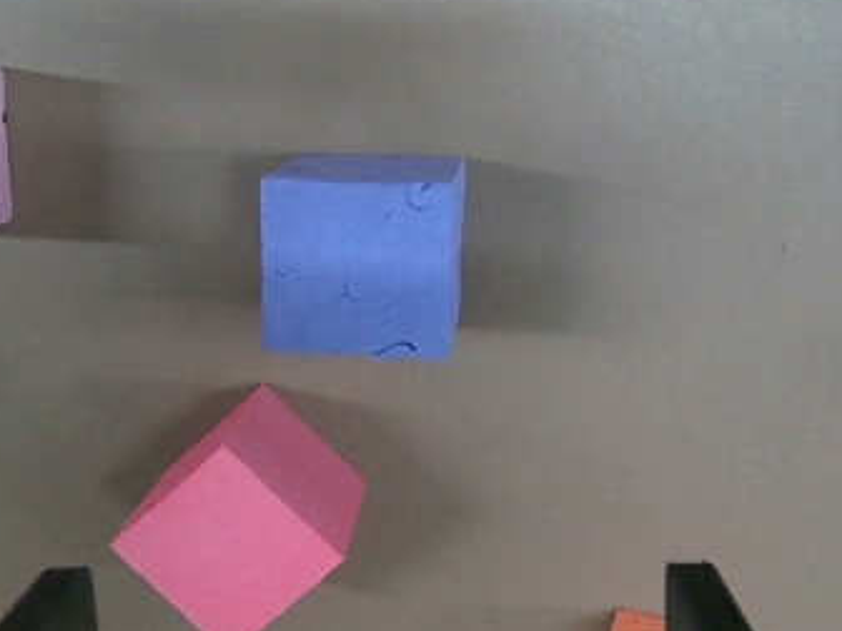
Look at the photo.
Q: For a grab at the centre of this view, which way would the grab be too far relative to the pink block located at (249, 522), left or right?
A: right
Q: Suppose the photo is turned upside down. Does the purple-blue block located at (359, 229) end up nearer the top than the pink block located at (249, 522)?
A: no
Q: If the image is revealed gradually from the bottom up, which of the purple-blue block located at (359, 229) or the pink block located at (249, 522) appears first?
A: the pink block
